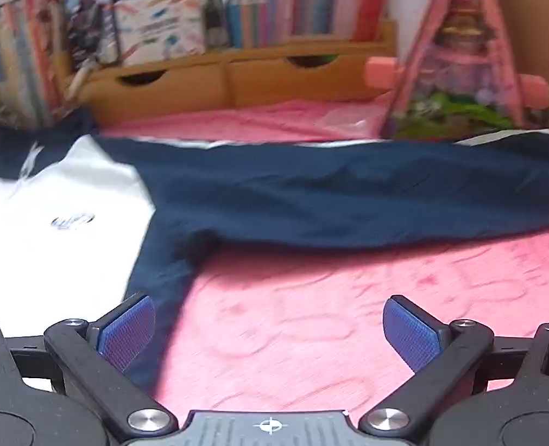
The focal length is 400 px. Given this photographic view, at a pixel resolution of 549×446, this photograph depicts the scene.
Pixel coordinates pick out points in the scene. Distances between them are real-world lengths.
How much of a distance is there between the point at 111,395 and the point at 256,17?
22.24 inches

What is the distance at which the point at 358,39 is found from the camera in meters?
0.567

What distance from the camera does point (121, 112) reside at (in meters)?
0.552

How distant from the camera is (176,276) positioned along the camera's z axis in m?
0.282

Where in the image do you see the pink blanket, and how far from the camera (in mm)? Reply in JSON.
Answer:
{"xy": [497, 292], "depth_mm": 266}

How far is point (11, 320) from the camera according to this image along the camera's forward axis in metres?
0.242

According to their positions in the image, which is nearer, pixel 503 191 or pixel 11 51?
pixel 503 191

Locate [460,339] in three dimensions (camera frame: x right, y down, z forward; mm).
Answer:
(42, 27, 83)

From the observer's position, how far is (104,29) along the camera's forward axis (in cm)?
51.1

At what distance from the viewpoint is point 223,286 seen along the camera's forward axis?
0.291 m

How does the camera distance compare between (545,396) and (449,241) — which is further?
(449,241)

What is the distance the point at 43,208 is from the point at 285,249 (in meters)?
0.259

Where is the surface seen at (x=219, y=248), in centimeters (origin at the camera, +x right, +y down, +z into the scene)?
(-4.4, 2.1, 32.3)

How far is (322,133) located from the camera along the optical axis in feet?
1.603

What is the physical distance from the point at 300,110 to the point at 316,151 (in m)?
0.181

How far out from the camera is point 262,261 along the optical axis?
31.2cm

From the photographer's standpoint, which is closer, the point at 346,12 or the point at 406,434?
the point at 406,434

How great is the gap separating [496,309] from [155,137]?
1.461ft
